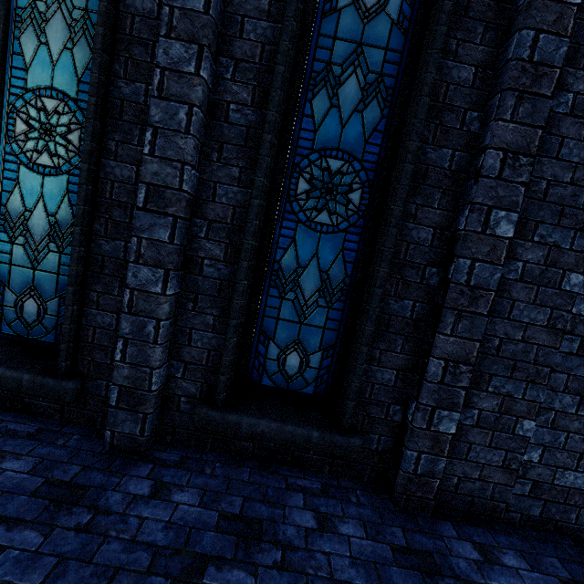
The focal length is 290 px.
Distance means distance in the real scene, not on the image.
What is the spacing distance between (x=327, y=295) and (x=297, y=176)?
1311 mm

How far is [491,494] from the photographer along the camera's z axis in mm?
3031

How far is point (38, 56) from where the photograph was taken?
2975 mm

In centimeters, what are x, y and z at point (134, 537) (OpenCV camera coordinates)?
(-117, 183, 217)

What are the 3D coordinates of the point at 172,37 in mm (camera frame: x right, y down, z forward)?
(-1018, -2155, 2477)

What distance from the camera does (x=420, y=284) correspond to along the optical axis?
2980 millimetres

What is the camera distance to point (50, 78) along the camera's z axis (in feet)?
9.84

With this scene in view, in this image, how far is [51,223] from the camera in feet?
10.4

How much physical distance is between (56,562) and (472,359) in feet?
11.7

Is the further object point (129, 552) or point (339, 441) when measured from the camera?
point (339, 441)

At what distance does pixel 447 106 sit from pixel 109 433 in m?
4.59

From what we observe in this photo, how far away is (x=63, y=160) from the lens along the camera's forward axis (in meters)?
3.10

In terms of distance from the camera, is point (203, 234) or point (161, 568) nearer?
point (161, 568)

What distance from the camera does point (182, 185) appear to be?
262 cm

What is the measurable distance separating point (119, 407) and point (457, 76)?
4548 mm

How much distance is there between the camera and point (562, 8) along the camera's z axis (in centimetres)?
242

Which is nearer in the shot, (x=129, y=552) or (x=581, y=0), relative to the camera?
(x=129, y=552)

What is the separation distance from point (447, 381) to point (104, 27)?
4.55 metres

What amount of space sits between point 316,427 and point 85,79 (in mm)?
4319

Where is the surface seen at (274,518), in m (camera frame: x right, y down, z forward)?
(-0.16, 1.99, 2.56)

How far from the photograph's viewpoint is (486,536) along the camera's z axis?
2.85m
